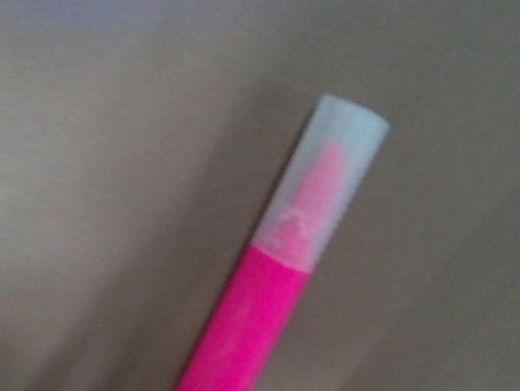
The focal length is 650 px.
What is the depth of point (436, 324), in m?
0.16
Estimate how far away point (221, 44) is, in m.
0.14
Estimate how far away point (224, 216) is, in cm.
14.7
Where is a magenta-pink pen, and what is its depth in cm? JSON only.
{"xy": [344, 135], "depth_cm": 13.9}
